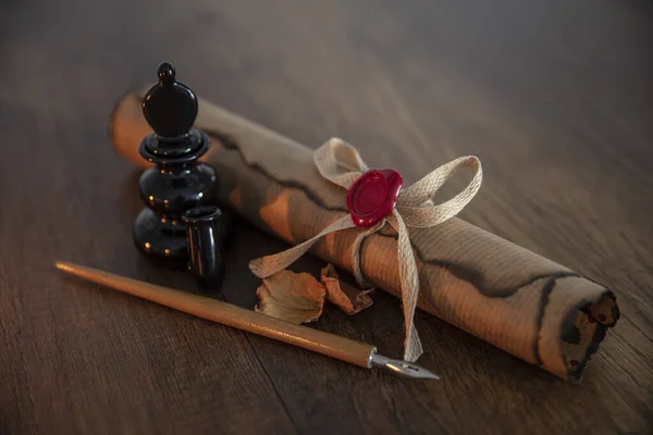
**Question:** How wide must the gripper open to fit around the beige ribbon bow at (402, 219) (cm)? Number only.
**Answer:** 10.8

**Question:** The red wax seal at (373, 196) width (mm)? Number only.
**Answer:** 20

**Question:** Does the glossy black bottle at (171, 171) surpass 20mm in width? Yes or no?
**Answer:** Yes.

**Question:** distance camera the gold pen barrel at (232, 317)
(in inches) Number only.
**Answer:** 20.8

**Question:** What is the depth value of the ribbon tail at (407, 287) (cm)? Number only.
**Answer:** 51.8

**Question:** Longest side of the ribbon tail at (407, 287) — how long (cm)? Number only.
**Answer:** 6.5

